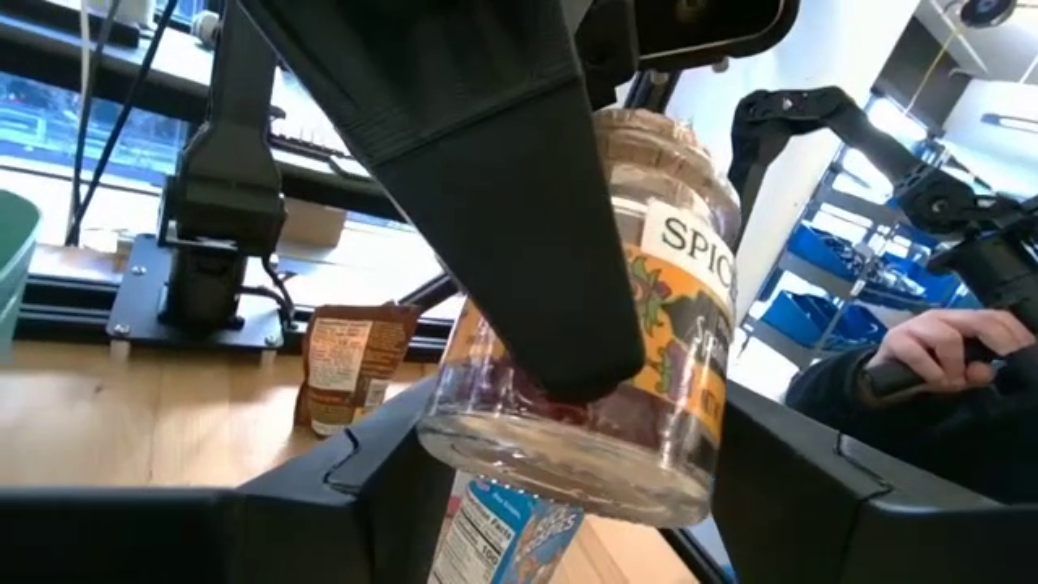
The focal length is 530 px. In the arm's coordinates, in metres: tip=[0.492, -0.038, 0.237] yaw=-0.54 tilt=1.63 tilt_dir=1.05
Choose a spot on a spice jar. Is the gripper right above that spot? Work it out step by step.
Spice jar: pixel (613, 455)
Spot straight below the gripper: (572, 388)
Offset right in the image ≈ -0.002 m
Offset up in the image ≈ -0.042 m
Image right, in the arm's axes = (cos(yaw), sin(yaw)) = (cos(-0.54), sin(-0.54)) = (0.858, -0.514)
Image up, in the arm's axes = (-sin(yaw), cos(yaw)) = (0.514, 0.858)
Move = offset right × image right + offset up × image up = -0.002 × (0.858, -0.514) + (-0.042) × (0.514, 0.858) = (-0.023, -0.035) m
Goal = tip + move = (0.492, -0.038) + (-0.023, -0.035) = (0.469, -0.073) m
Length of the move = √((-0.023)² + (-0.035)²) = 0.042 m
Lined up (within 0.02 m)? 0.042 ≥ 0.02, so no
